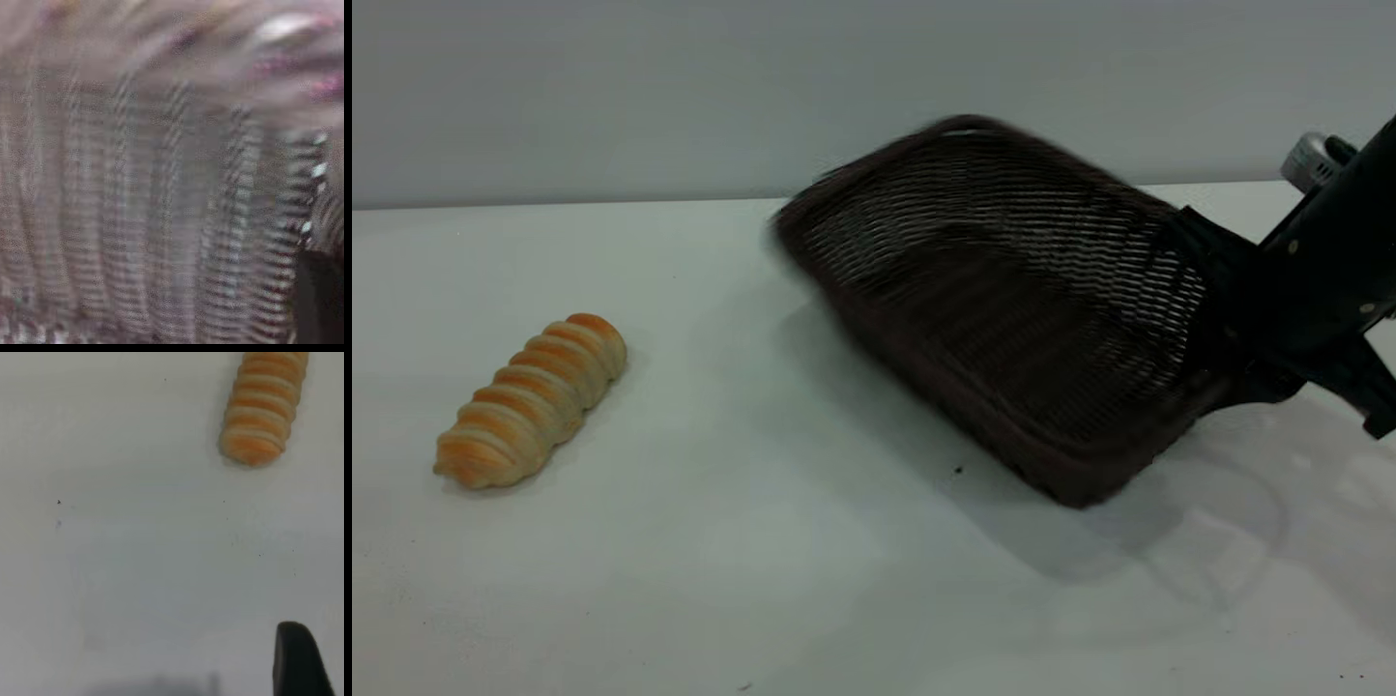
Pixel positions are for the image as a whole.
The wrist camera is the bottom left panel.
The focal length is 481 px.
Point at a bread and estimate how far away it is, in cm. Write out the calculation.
Position in the image: (262, 407)
Edges: (230, 397), (295, 413)
Apparent span = √((295 - 230)² + (413 - 397)²) = 67 px
True span ≈ 6.4 cm
Distance = focal length × true span / apparent span = 481 × 6.4 / 67 = 45.9 cm
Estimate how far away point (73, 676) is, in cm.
41.0
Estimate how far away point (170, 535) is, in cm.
44.7
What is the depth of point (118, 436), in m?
0.472
